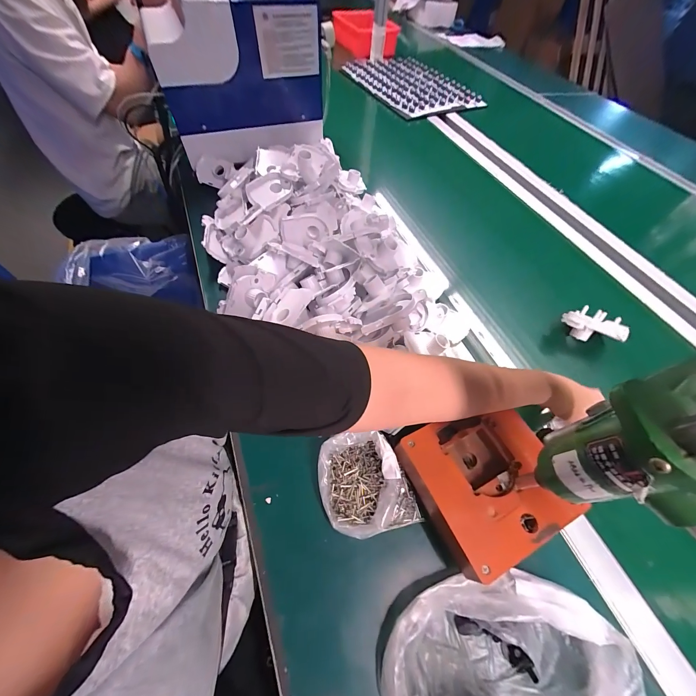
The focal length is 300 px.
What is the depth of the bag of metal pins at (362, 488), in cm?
36.1
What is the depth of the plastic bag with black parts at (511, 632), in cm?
27.6
